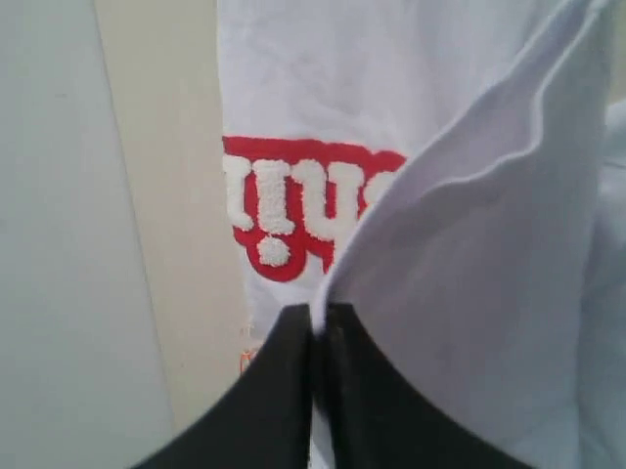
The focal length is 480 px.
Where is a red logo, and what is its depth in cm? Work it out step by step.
Location: (298, 194)
Edges: (309, 253), (314, 140)
Apparent size = √((314 − 309)² + (253 − 140)²) = 113 px
Actual size ≈ 6.4 cm
Distance = focal length × actual size ÷ apparent size = 480 × 6.4 ÷ 113 = 27.2 cm
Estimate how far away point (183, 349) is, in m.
0.482
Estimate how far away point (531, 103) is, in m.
0.169
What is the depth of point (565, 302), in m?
0.175
